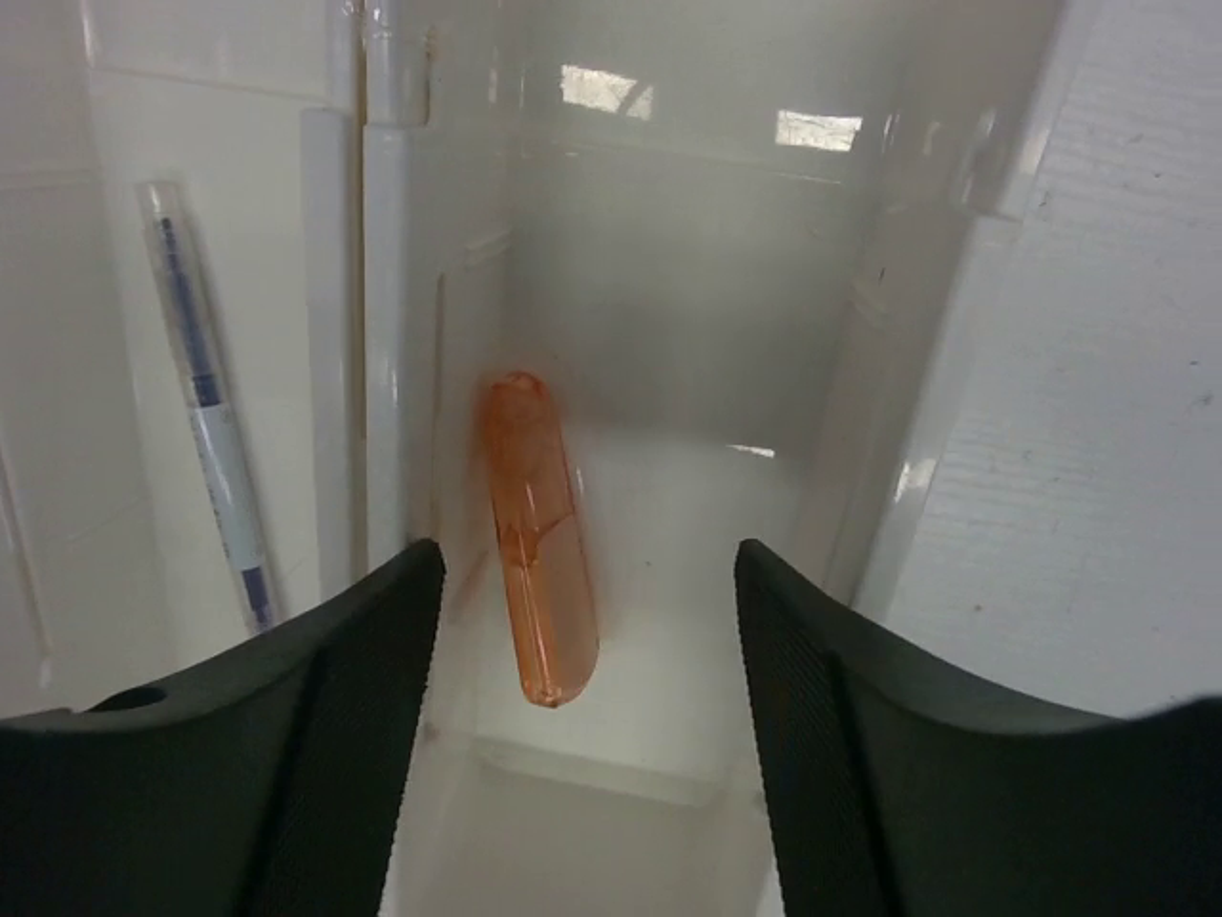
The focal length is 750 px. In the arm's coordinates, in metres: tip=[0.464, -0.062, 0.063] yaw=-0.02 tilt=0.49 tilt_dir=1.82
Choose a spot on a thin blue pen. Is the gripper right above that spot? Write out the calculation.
Thin blue pen: pixel (207, 455)
Spot straight below the gripper: (615, 490)
Offset right in the image ~ -0.113 m
Offset up in the image ~ 0.004 m
Image right, in the arm's axes = (cos(yaw), sin(yaw)) = (cos(-0.02), sin(-0.02)) = (1.000, -0.020)
Image up, in the arm's axes = (-sin(yaw), cos(yaw)) = (0.020, 1.000)
Move = offset right * image right + offset up * image up = -0.113 * (1.000, -0.020) + 0.004 * (0.020, 1.000) = (-0.113, 0.006) m
Target = tip + move = (0.464, -0.062) + (-0.113, 0.006) = (0.351, -0.056) m
Length of the move = sqrt((-0.113)**2 + 0.006**2) = 0.113 m
Lined up (within 0.02 m)? 0.113 >= 0.02, so no
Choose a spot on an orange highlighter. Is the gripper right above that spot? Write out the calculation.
Orange highlighter: pixel (535, 539)
Spot straight below the gripper: (615, 490)
Offset right in the image ~ -0.017 m
Offset up in the image ~ -0.006 m
Image right, in the arm's axes = (cos(yaw), sin(yaw)) = (cos(-0.02), sin(-0.02)) = (1.000, -0.020)
Image up, in the arm's axes = (-sin(yaw), cos(yaw)) = (0.020, 1.000)
Move = offset right * image right + offset up * image up = -0.017 * (1.000, -0.020) + (-0.006) * (0.020, 1.000) = (-0.017, -0.006) m
Target = tip + move = (0.464, -0.062) + (-0.017, -0.006) = (0.447, -0.068) m
Length of the move = sqrt((-0.017)**2 + (-0.006)**2) = 0.018 m
Lined up (within 0.02 m)? 0.018 < 0.02, so yes
